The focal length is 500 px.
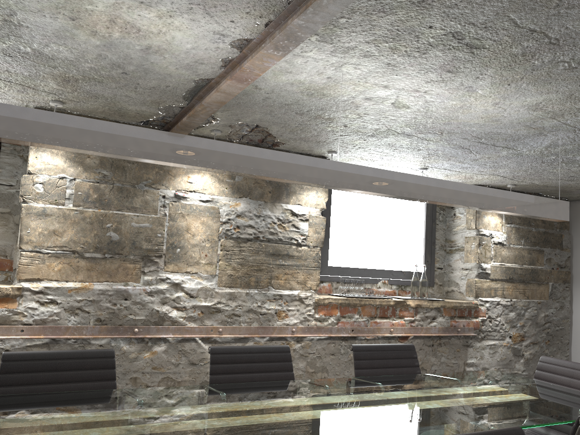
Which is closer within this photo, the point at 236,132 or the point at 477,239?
the point at 236,132

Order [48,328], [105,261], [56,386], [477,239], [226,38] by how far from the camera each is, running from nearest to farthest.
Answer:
1. [226,38]
2. [56,386]
3. [48,328]
4. [105,261]
5. [477,239]

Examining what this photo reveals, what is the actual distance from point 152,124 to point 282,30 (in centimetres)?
191

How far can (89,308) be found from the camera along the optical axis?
10.1ft

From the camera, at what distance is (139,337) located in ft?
10.3

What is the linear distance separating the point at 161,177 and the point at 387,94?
1.63 metres

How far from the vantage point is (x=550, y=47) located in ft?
6.18

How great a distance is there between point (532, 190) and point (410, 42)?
3.44 m

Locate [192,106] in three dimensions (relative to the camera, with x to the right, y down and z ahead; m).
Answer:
(-0.55, -0.62, 2.83)

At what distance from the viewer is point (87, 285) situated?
10.2 ft

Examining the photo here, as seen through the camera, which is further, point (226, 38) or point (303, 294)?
point (303, 294)

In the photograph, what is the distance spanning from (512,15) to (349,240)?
9.57 ft

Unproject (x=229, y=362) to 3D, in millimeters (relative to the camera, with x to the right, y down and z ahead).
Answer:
(-320, 762, 2644)

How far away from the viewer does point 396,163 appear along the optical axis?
399 cm

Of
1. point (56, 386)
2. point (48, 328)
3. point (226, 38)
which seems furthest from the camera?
point (48, 328)

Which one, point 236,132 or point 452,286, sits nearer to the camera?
point 236,132

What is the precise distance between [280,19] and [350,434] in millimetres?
1475

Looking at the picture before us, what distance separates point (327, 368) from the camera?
381 centimetres

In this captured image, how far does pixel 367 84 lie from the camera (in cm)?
236

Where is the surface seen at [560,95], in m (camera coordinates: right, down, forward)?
(1.27, -0.57, 2.35)

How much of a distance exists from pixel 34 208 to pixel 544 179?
3.90 m

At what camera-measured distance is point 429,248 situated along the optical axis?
481 cm

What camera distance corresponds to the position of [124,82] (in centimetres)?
253
